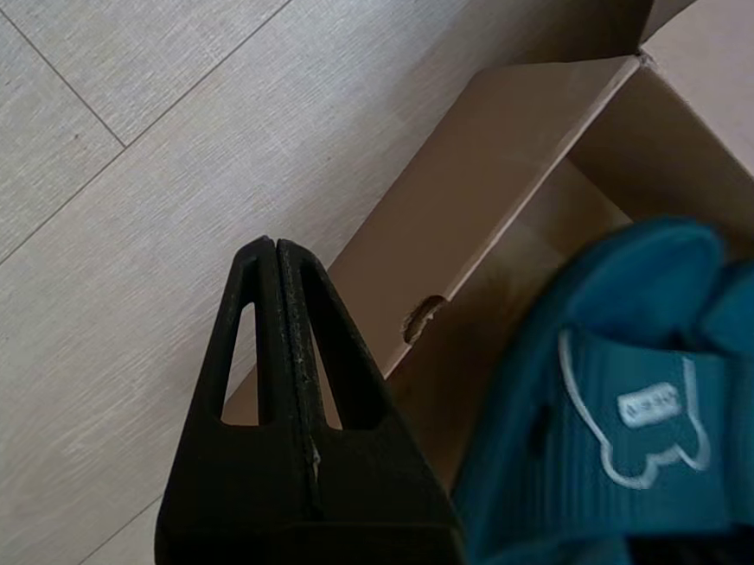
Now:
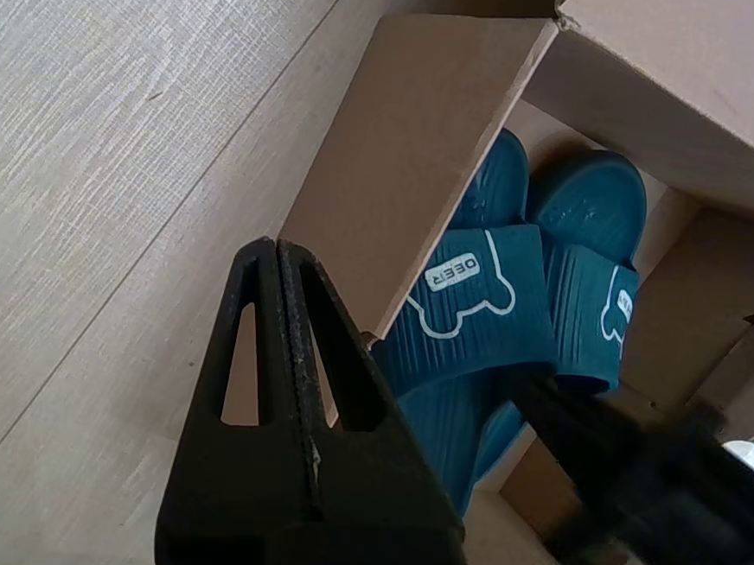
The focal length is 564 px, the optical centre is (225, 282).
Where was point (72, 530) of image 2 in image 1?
out of view
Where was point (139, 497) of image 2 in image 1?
out of view
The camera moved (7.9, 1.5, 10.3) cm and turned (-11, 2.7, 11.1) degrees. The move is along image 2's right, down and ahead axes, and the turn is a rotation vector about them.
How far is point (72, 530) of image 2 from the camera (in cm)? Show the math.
Same point in image 1: out of view, so can't triangulate
Depth ~ 41.6 cm
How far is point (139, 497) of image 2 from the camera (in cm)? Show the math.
Same point in image 1: out of view, so can't triangulate
Depth ~ 42.2 cm
